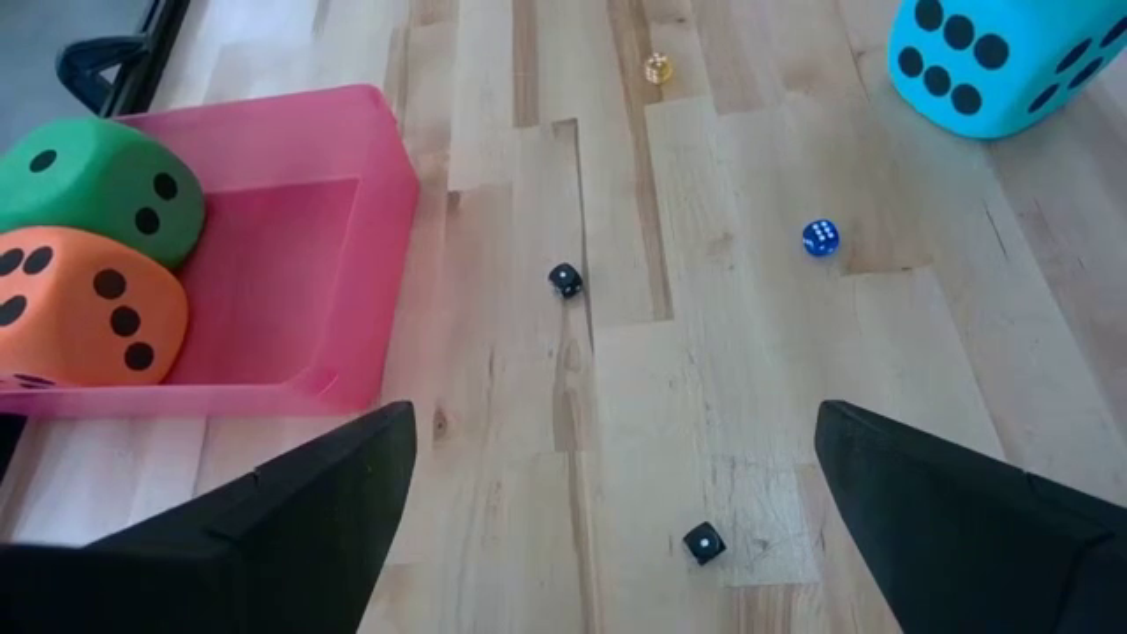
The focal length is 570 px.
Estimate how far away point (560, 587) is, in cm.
25.4
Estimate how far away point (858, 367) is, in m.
0.271
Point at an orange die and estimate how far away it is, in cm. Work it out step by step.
Location: (92, 300)
Edges: (94, 235), (94, 384)
Size in pixels = 384 - 235 = 149 px
Real size ≈ 8.1 cm
Distance from the camera = focal length · real size / size in pixels = 570 · 8.1 / 149 = 31.0 cm
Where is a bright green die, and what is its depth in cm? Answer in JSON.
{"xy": [92, 176], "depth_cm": 32.2}
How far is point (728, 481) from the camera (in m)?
0.260
